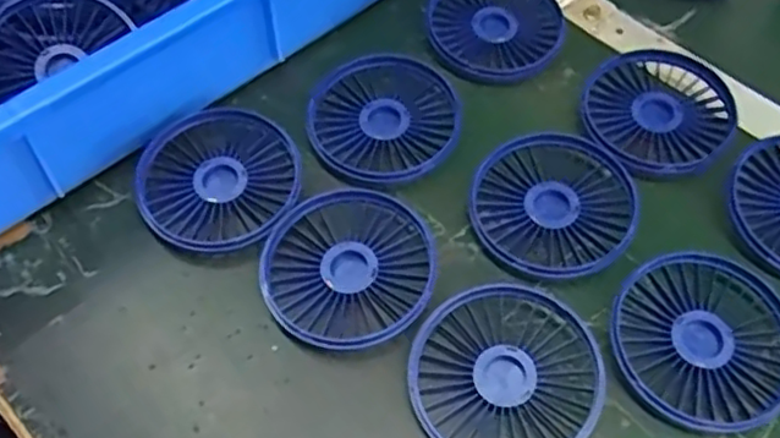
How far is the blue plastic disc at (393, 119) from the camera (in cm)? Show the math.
Edges: (306, 117), (462, 117)
Actual size ≈ 9.1 cm
Size in pixels = 462 - 306 = 156 px
Focal length ≈ 740 px
Depth = focal length · actual size / size in pixels = 740 · 9.1 / 156 = 43.2 cm
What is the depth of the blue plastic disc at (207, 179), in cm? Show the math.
Edges: (134, 181), (300, 181)
Actual size ≈ 9.2 cm
Size in pixels = 300 - 134 = 166 px
Depth = focal length · actual size / size in pixels = 740 · 9.2 / 166 = 41.0 cm
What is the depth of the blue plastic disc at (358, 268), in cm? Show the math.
Edges: (259, 268), (436, 268)
Actual size ≈ 9.1 cm
Size in pixels = 436 - 259 = 177 px
Depth = focal length · actual size / size in pixels = 740 · 9.1 / 177 = 38.0 cm
